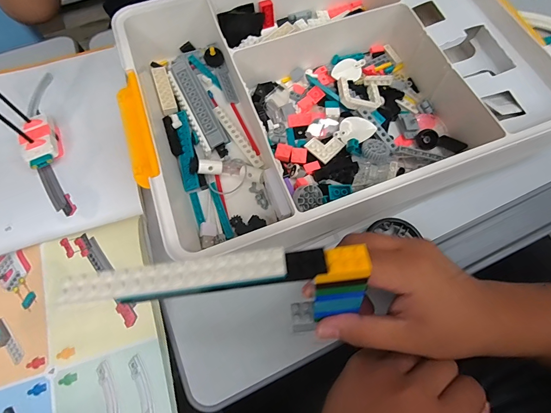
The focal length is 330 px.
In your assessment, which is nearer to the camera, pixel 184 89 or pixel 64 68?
pixel 184 89

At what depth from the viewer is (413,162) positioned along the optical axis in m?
0.344

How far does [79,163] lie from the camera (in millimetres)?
364

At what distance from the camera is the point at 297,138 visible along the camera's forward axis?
0.366 m

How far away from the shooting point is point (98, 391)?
11.55 inches

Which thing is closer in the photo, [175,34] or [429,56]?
[429,56]

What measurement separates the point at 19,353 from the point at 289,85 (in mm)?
376

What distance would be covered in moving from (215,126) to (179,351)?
0.226m

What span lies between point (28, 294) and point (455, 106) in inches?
18.05

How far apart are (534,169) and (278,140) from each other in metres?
0.310

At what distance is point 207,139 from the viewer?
0.355 metres

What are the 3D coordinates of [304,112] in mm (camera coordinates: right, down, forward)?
(35, -112, 376)

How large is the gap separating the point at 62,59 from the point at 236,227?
345mm

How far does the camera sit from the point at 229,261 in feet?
0.615

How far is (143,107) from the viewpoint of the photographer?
312 mm

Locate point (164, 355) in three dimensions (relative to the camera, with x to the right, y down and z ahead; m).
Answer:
(-0.098, 0.131, 0.305)

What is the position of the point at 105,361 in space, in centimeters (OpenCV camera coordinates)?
(-14.7, 13.3, 30.0)

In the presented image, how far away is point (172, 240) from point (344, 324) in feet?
0.468

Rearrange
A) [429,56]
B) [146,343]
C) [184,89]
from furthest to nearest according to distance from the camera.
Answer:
1. [184,89]
2. [429,56]
3. [146,343]

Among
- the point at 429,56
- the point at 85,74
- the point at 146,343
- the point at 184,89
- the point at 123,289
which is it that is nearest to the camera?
the point at 123,289

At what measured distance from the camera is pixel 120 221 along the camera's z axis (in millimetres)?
335

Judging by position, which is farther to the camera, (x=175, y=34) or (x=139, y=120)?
(x=175, y=34)

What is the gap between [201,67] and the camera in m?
0.399
